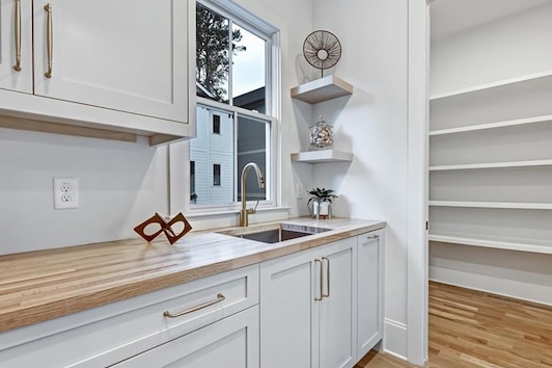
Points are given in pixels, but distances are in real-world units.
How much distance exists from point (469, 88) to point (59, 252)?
11.7 ft

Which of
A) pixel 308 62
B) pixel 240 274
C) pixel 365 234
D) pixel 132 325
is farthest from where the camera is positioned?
pixel 308 62

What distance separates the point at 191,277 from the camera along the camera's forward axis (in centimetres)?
84

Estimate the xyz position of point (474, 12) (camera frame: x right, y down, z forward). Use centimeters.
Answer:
(198, -171, 296)

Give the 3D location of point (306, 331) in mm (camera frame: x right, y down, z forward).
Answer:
(139, 687, 1327)

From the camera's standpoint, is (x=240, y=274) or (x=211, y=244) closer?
(x=240, y=274)

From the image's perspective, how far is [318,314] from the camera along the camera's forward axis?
140 cm

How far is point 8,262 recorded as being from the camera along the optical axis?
0.87 metres

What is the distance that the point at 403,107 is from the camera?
199 cm

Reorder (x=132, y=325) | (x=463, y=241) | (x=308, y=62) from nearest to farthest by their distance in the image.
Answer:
(x=132, y=325) → (x=308, y=62) → (x=463, y=241)

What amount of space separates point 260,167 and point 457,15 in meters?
2.65

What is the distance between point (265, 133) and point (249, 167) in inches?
20.2

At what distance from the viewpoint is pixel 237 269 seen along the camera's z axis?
39.4 inches

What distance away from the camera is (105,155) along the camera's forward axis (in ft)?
3.99

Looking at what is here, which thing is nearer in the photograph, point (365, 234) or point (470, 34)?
point (365, 234)

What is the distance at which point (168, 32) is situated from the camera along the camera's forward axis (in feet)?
3.67

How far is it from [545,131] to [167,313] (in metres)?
3.57

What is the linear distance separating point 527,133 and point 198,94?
3136mm

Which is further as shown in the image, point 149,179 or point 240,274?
point 149,179

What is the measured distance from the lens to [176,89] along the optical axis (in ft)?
3.78

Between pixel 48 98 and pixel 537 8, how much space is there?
4066 mm

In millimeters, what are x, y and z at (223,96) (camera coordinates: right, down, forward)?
(-357, -588, 1872)

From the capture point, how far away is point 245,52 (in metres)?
2.04
